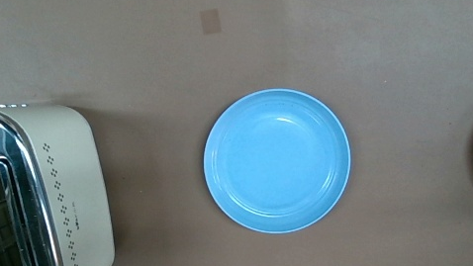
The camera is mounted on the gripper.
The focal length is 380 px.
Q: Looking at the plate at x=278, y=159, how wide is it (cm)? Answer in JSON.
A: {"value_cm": 20.0}
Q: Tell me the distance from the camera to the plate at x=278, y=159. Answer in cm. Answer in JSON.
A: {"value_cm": 53.4}
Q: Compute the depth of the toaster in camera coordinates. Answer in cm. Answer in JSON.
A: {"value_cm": 35.2}
